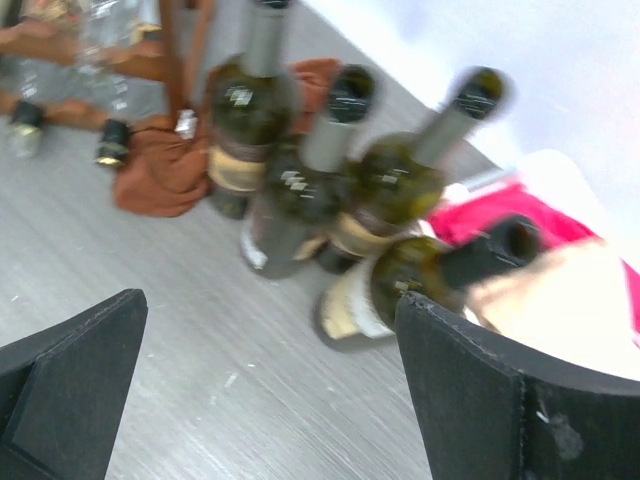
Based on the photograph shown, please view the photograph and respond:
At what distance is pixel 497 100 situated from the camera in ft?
0.801

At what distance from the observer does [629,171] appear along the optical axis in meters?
0.534

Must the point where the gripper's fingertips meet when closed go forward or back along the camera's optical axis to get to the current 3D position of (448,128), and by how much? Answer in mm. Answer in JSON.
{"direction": "forward", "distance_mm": 118}

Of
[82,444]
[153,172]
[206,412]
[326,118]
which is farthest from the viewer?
[153,172]

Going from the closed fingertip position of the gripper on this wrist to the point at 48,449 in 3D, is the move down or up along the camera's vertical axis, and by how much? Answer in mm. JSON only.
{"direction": "down", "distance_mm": 23}

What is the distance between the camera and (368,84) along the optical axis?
0.228 meters

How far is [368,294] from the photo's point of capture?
31.6cm

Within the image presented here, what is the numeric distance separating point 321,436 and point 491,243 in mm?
312

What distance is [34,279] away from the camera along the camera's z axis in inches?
16.39

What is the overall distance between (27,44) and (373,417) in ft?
1.592

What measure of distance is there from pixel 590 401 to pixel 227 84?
308 mm

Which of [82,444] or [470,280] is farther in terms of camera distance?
[470,280]

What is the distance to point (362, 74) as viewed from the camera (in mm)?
227

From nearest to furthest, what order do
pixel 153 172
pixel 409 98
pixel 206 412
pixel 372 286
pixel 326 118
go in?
pixel 326 118, pixel 372 286, pixel 206 412, pixel 153 172, pixel 409 98

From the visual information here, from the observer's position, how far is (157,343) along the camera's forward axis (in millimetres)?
429

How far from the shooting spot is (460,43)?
554 millimetres

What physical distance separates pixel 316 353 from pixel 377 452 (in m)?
0.118

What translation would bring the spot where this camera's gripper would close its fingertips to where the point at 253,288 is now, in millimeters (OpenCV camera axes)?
(-56, 34, 324)

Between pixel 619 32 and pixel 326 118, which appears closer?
pixel 326 118

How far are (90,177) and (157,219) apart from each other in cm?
9.0

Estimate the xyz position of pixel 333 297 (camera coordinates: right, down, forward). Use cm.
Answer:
(1.1, 5.2, 39.6)

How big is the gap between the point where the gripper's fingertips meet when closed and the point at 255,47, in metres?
0.188

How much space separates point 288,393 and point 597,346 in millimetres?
308

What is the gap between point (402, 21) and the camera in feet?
1.912

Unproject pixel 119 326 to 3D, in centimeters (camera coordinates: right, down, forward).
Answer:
(-5.8, 2.5, 11.9)

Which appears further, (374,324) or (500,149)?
(500,149)

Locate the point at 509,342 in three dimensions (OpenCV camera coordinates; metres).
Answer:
(0.041, 0.023, 0.100)
